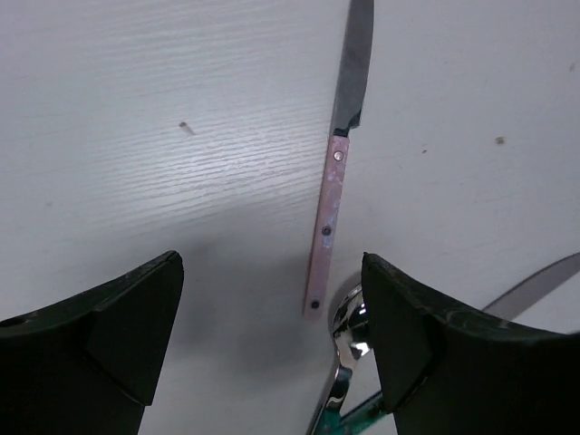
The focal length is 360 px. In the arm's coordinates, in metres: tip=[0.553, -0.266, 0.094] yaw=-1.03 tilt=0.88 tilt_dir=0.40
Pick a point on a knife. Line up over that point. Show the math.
Knife: at (353, 74)
Where the gripper would land: (256, 247)
Error right in the picture ~ 0.059 m
Error up in the picture ~ 0.106 m
Picture right, in the arm's axes = (cos(yaw), sin(yaw)) = (cos(-1.03), sin(-1.03)) = (0.515, -0.857)
Picture up, in the arm's axes = (-sin(yaw), cos(yaw)) = (0.857, 0.515)
Move = error right * picture right + error up * picture up = 0.059 * (0.515, -0.857) + 0.106 * (0.857, 0.515) = (0.121, 0.004) m
Target = tip + move = (0.553, -0.266) + (0.121, 0.004) = (0.674, -0.262) m
Distance to move = sqrt(0.121**2 + 0.004**2) = 0.121 m
Lined up before the move (within 0.02 m)? 0.121 >= 0.02, so no
